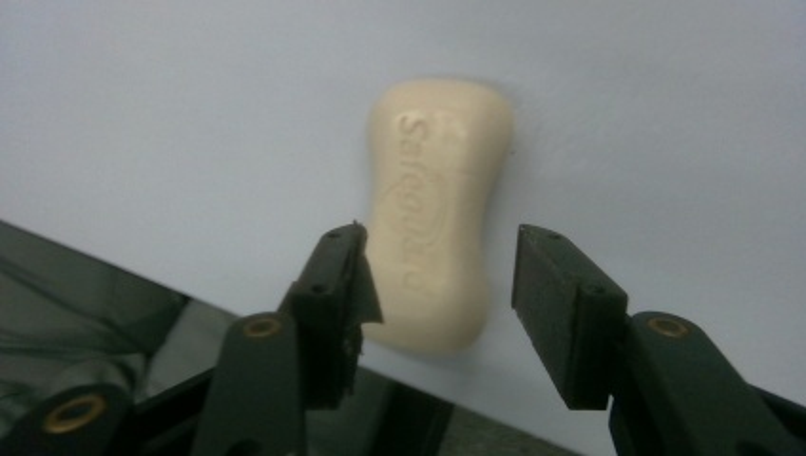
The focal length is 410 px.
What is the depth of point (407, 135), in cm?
14.8
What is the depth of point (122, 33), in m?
0.208
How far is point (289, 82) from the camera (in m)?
0.187
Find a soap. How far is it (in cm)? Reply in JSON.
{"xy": [438, 219], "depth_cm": 14.6}
